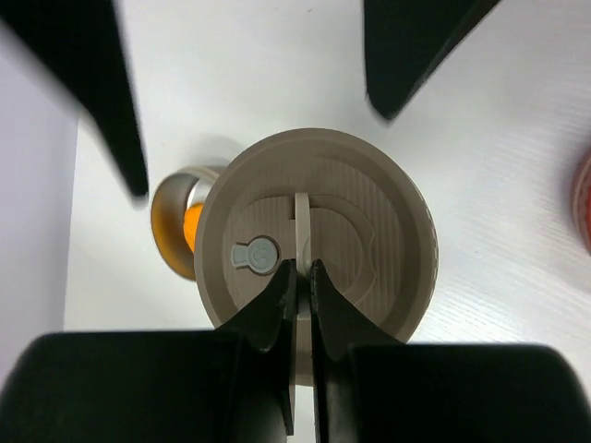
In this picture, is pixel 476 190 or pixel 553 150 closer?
pixel 553 150

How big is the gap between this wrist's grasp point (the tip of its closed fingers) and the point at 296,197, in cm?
3.1

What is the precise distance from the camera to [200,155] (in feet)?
1.28

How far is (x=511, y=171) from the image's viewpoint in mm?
252

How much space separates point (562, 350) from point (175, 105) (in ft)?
1.37

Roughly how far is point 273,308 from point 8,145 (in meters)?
0.51

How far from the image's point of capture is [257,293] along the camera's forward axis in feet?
0.54

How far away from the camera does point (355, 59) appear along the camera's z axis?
291mm

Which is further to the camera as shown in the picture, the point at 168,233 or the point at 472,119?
the point at 168,233

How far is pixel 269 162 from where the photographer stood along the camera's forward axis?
16.8 centimetres

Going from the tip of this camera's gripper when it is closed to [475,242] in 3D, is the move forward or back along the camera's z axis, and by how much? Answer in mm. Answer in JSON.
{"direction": "forward", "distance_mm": 124}

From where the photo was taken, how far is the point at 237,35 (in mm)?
341

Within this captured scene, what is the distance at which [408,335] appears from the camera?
0.473 ft

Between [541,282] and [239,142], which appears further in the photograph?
[239,142]

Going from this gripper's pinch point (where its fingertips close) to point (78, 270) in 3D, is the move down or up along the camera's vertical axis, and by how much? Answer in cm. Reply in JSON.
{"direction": "down", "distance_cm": 5.8}

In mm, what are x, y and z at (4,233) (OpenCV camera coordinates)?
(-399, 15, 480)

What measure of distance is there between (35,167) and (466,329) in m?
0.55

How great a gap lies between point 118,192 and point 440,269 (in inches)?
15.93

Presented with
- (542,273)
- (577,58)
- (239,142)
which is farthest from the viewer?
(239,142)

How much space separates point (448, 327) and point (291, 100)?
238 millimetres

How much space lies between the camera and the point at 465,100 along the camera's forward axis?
0.26 metres

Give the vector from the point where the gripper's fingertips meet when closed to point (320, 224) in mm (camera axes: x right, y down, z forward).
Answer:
(8, -18, 7)

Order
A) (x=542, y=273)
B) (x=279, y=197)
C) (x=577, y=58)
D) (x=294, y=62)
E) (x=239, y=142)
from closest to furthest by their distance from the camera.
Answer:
(x=279, y=197)
(x=577, y=58)
(x=542, y=273)
(x=294, y=62)
(x=239, y=142)

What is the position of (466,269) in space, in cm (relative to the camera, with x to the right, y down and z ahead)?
(13.0, 3.7, 28.0)

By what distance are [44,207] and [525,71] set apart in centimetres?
58.9

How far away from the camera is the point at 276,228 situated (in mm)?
163

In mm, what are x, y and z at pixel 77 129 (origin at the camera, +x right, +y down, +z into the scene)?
(-311, -129, 497)
